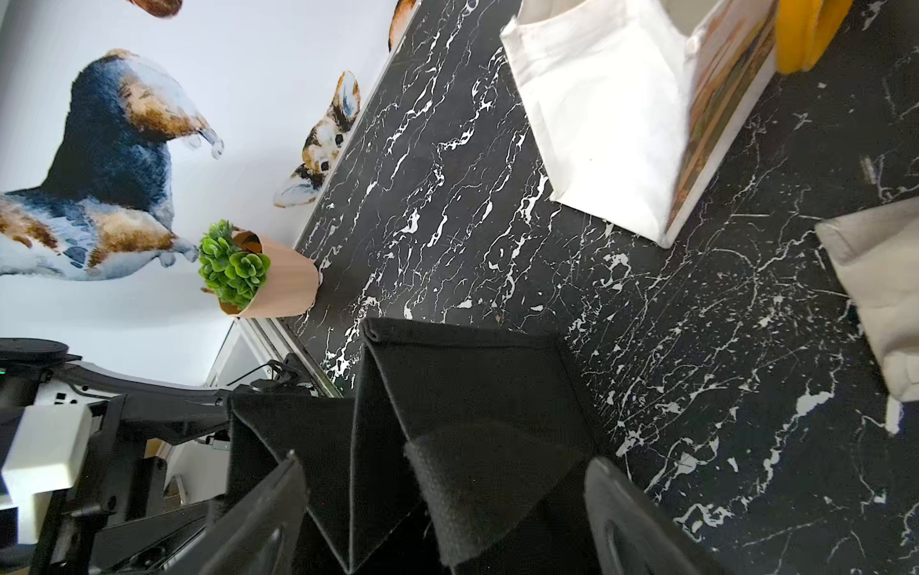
Prompt: Quick check: width of the small potted plant at pixel 263,280, in cm?
Response: 12.4

Prompt: Could you check which is nearer to the camera, the small potted plant at pixel 263,280 or the bag at pixel 643,78?
Response: bag

Prompt: What is the Euclidean distance between the small potted plant at pixel 263,280 and the bag at pixel 643,78, in cm?
Response: 50.7

